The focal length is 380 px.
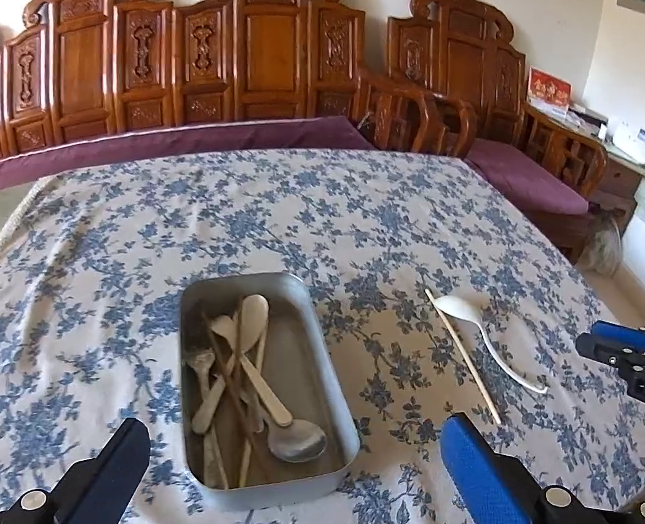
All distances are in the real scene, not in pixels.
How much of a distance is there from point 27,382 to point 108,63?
1.273 m

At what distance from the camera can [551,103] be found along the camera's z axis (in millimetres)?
1525

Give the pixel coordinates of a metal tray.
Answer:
(334,401)

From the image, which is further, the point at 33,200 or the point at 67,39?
the point at 67,39

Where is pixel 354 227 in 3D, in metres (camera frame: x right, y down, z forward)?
(0.048, -0.051, 0.563)

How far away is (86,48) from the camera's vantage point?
1038 millimetres

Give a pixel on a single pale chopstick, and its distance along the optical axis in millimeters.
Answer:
(467,361), 377 millimeters

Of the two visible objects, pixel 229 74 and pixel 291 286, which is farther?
pixel 229 74

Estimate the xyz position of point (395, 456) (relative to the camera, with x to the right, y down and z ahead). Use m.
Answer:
(0.065, 0.162, 0.286)

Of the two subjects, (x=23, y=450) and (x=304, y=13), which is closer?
(x=23, y=450)

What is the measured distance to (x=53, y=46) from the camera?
0.985 meters

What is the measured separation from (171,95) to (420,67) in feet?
3.181

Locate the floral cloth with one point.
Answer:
(297, 217)

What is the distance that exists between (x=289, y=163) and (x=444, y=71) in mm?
1081

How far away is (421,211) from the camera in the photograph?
2.084 feet

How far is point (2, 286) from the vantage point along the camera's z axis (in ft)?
1.260

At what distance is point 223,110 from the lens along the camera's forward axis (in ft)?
4.222

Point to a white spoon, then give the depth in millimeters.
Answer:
[476, 321], 399 millimeters

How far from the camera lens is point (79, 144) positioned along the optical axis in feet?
3.652

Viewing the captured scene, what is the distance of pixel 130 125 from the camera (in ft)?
3.984

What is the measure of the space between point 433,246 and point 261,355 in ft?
1.067
